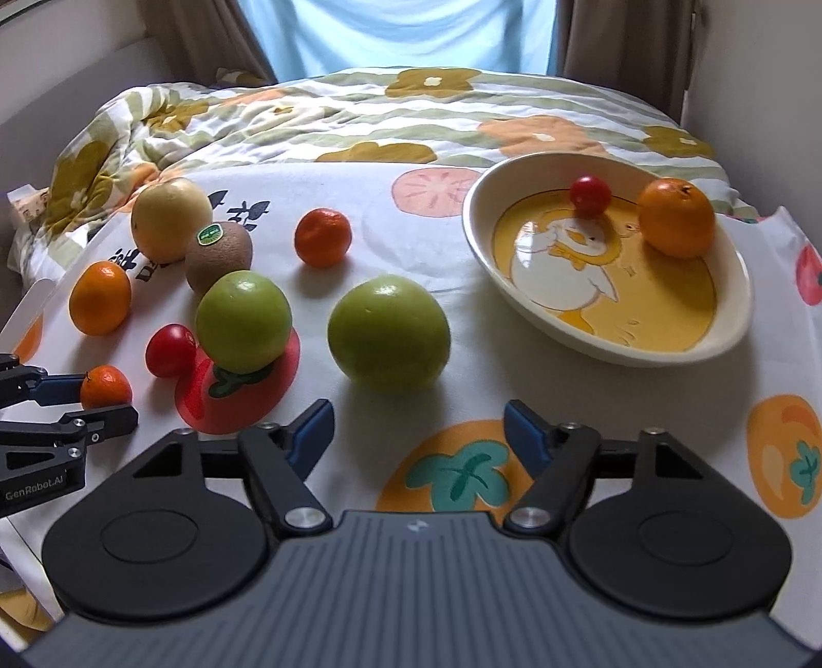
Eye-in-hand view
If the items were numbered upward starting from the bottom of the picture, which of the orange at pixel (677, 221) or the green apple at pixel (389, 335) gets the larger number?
The orange.
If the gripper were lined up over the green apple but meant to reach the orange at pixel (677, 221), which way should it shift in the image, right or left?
Right.
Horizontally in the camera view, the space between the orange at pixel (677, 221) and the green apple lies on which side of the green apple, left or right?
Right.
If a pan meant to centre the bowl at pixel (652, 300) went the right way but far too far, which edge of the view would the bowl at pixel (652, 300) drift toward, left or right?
Left.
